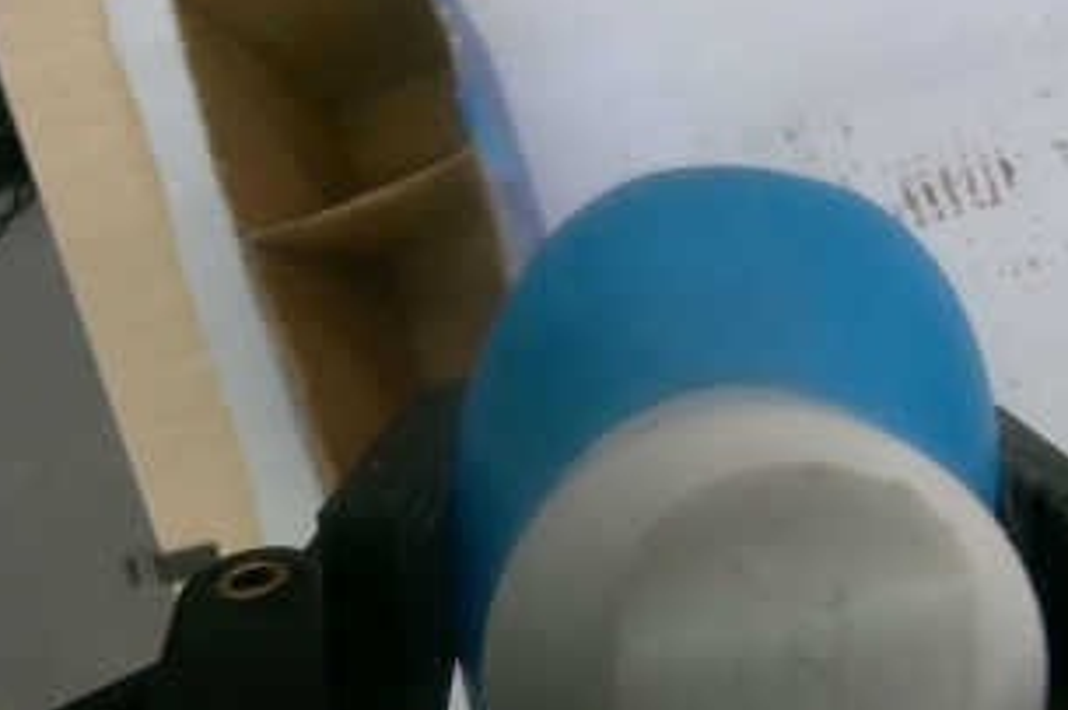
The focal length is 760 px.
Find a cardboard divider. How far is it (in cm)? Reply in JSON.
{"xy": [313, 36], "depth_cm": 35.6}
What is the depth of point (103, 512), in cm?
120.6
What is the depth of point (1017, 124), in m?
0.427
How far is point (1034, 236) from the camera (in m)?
0.432
